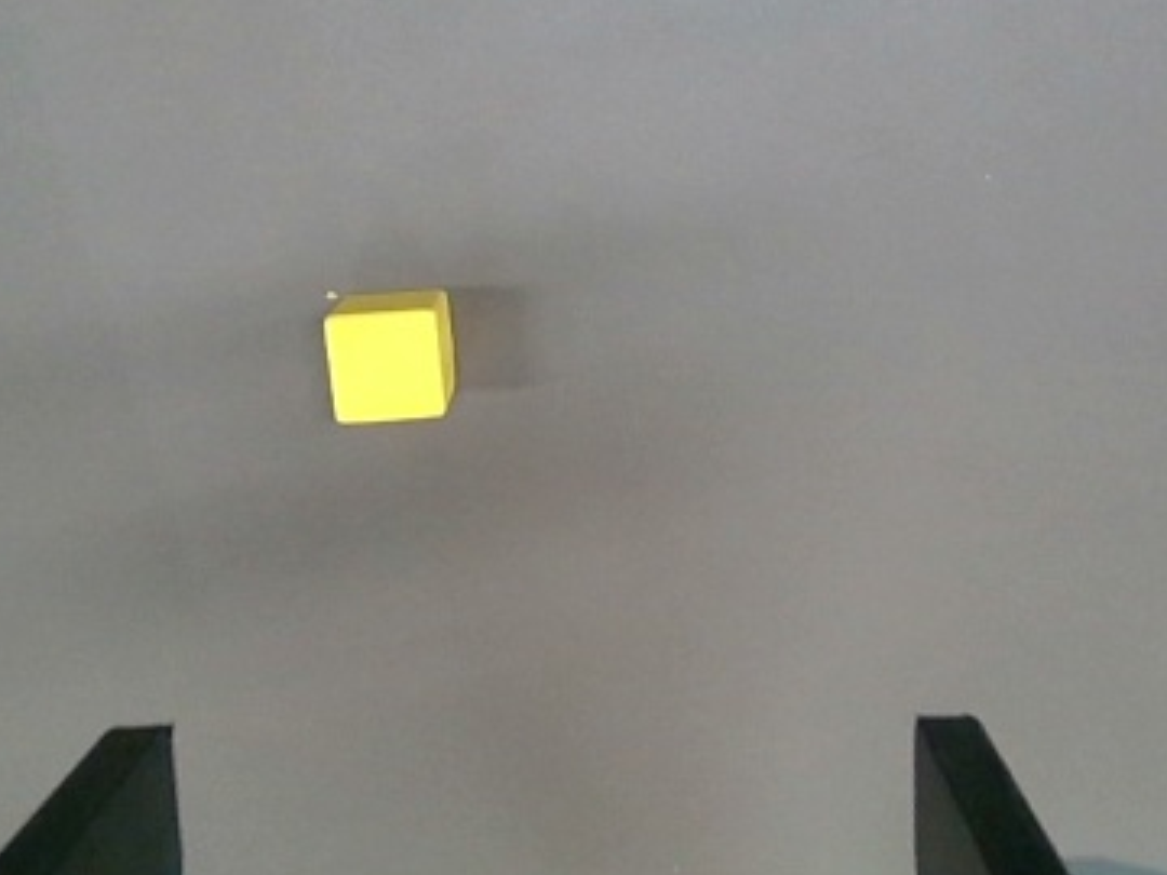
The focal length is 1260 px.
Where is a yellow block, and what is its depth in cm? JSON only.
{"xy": [387, 338], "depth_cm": 54.4}
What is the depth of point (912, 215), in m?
0.579
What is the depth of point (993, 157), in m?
0.573
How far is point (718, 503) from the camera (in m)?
0.610
